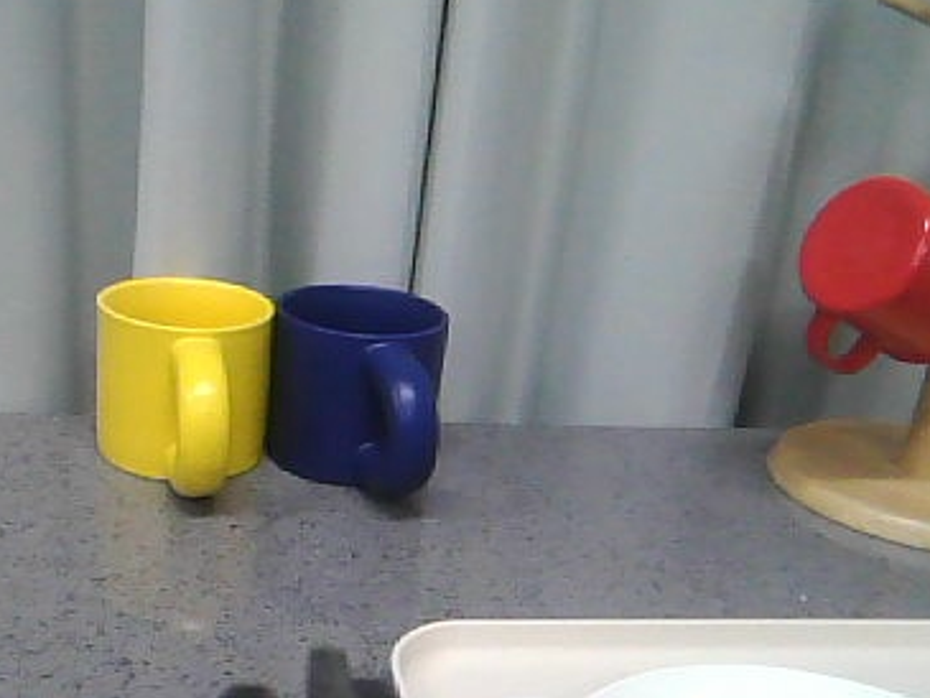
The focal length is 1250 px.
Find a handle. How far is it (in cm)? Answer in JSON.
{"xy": [396, 462], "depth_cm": 58.0}
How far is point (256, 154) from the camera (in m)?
0.65
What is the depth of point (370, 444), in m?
0.61
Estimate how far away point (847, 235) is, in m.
0.58
